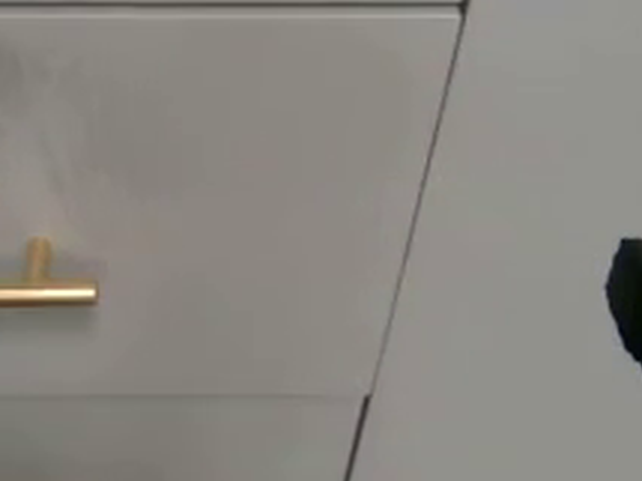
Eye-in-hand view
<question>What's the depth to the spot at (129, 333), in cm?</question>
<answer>The camera sees the spot at (129, 333) at a depth of 49.6 cm.</answer>
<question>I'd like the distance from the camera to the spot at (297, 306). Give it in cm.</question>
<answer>From the lens, the spot at (297, 306) is about 50.2 cm away.</answer>
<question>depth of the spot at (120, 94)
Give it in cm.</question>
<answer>Measured from the camera, the spot at (120, 94) is 37.7 cm away.</answer>
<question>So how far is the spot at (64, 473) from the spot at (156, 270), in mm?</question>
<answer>Measured in 3D, the distance from the spot at (64, 473) to the spot at (156, 270) is 209 mm.</answer>
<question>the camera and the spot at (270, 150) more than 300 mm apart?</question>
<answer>Yes.</answer>
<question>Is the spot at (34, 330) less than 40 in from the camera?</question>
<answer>Yes.</answer>
